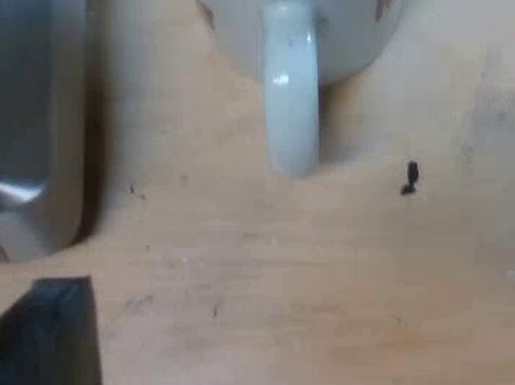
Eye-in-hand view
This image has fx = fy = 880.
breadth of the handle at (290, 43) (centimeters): 1.6
